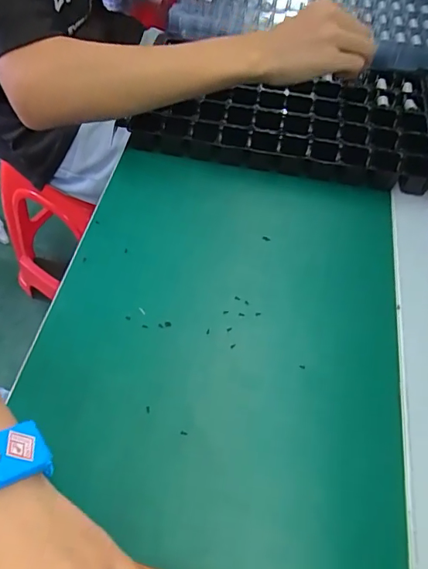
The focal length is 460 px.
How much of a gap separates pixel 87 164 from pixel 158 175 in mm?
251

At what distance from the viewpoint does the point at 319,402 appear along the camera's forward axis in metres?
0.374

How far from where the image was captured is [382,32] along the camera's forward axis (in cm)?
58.8

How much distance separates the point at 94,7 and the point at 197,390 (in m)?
0.648

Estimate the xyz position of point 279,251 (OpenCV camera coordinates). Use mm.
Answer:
(63, -32, 451)

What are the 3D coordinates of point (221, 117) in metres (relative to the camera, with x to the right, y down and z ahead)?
(0.009, -0.186, 0.510)

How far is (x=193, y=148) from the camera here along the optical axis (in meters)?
0.496

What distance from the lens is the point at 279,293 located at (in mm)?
426

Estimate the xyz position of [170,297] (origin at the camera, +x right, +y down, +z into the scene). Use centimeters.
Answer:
(-3.9, 1.1, 41.3)

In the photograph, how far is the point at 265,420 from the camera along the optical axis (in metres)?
0.361

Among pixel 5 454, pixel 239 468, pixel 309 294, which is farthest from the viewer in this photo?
pixel 309 294

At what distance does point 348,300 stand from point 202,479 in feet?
0.669

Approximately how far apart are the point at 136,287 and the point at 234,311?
0.090m

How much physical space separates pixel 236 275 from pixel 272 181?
135 millimetres

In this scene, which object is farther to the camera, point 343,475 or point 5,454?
point 343,475

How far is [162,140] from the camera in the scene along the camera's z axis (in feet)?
1.618

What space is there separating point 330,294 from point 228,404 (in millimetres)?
144

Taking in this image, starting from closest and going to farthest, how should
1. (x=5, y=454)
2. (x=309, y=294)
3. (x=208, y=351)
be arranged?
(x=5, y=454)
(x=208, y=351)
(x=309, y=294)

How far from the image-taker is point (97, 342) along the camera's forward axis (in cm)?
38.5

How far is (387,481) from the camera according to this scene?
1.137 ft

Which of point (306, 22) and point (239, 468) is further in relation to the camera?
point (306, 22)

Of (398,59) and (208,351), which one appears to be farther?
(398,59)

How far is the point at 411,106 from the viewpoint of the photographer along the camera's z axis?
0.541 m
